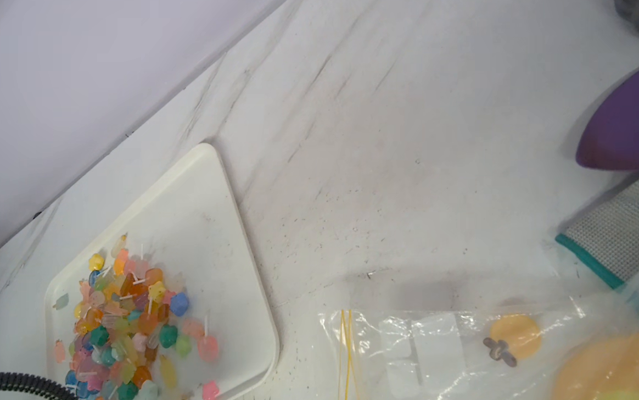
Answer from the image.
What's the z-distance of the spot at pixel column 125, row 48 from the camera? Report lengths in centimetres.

Depth: 46.8cm.

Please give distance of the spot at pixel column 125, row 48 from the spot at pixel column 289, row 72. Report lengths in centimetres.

Approximately 22.9cm.

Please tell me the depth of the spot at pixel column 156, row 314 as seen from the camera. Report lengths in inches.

Looks like 15.7in.

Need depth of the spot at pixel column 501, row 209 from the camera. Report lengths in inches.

Looks like 11.2in.

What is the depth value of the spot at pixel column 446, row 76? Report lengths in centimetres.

33.3cm.

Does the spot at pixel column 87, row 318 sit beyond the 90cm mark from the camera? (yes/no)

No.

